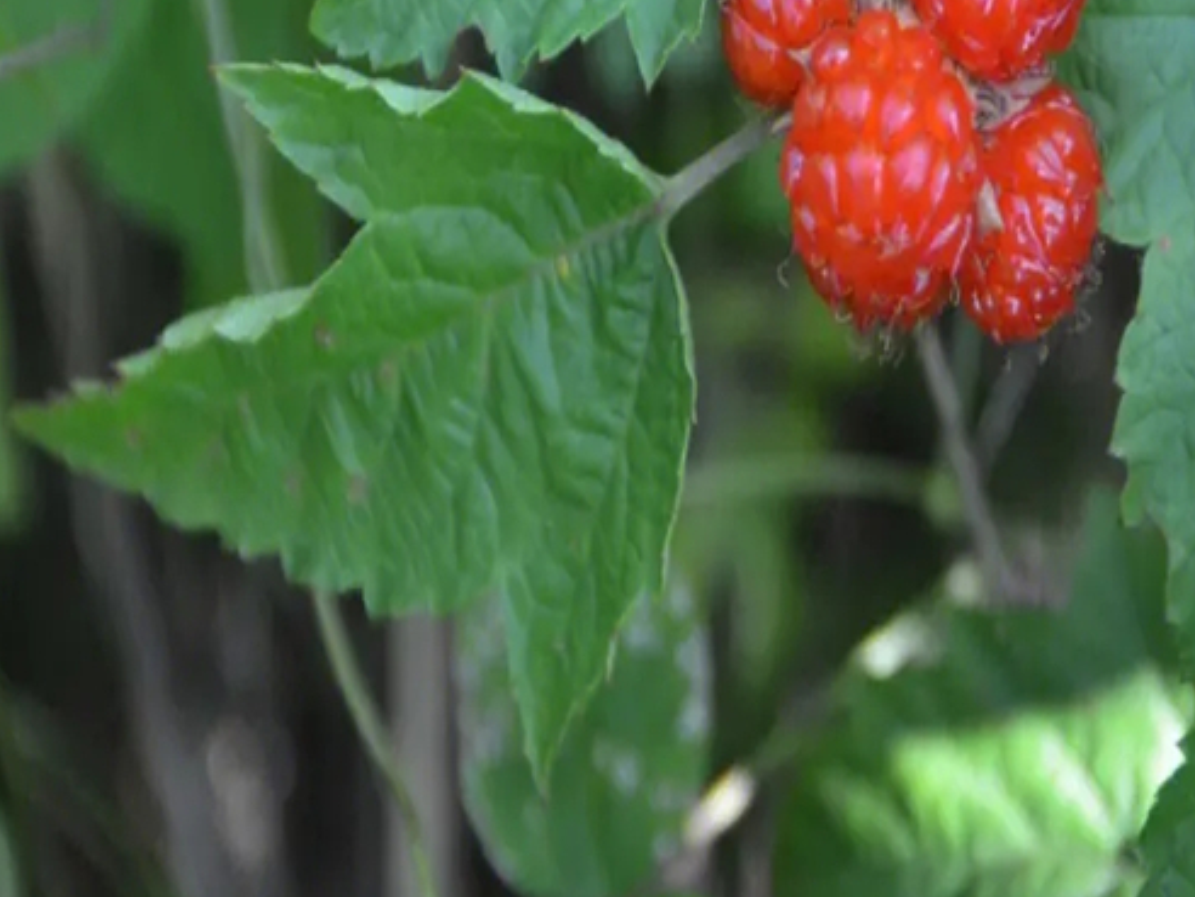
How far is the cluster of red berries at pixel x=926, y=69 from where the picture was taken? -> Maybe 156 millimeters.
From where this photo was taken, how far away is pixel x=997, y=103? -> 162 millimeters, roughly.
Tell me if pixel x=528, y=168 is beyond 230 millimeters from the camera. Reply YES or NO. -> NO.
Camera-wise, pixel x=1101, y=694 or the red raspberry at pixel x=880, y=171, which is closer? -> That's the red raspberry at pixel x=880, y=171.
Compute the depth of pixel x=462, y=113 in camera coordinates. -> I'd estimate 163 millimeters.
